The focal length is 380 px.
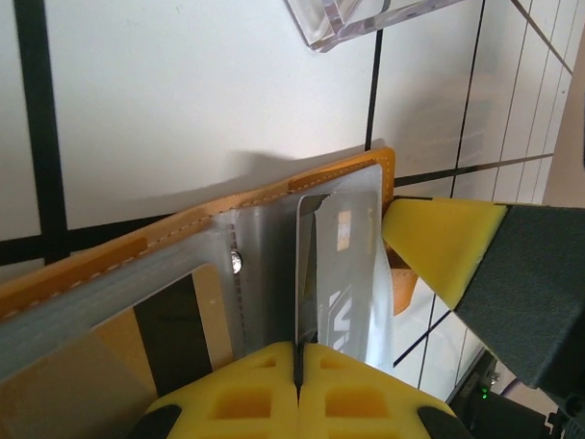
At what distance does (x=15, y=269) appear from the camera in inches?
2.35

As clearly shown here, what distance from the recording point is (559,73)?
1.323 feet

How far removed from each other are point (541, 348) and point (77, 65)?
5.21 inches

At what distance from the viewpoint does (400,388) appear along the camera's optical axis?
68 mm

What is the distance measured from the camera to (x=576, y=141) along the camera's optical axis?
51.8cm

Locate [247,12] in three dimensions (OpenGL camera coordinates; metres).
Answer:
(-0.010, 0.045, -0.083)

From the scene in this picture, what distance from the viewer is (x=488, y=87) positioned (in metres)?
0.224

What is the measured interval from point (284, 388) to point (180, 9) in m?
0.073

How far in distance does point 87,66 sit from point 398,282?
0.136 m

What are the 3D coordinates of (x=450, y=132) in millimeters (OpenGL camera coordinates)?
(81, 44, -193)

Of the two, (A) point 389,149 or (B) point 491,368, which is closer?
(A) point 389,149

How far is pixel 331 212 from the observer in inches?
4.01

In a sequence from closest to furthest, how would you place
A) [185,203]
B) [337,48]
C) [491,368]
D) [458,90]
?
[185,203] → [337,48] → [458,90] → [491,368]

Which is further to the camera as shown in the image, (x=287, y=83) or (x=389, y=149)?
(x=389, y=149)

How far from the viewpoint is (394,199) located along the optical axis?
0.152 metres

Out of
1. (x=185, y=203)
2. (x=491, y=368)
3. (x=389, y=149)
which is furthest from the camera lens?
(x=491, y=368)

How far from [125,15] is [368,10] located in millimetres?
80

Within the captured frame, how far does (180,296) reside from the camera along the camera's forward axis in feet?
0.229

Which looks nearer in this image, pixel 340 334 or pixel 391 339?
pixel 340 334

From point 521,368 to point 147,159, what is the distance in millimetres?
116

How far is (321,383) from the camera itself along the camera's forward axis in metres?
0.070

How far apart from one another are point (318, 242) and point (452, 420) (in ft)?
0.166

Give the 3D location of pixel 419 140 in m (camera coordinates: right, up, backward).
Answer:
(0.055, 0.035, -0.165)
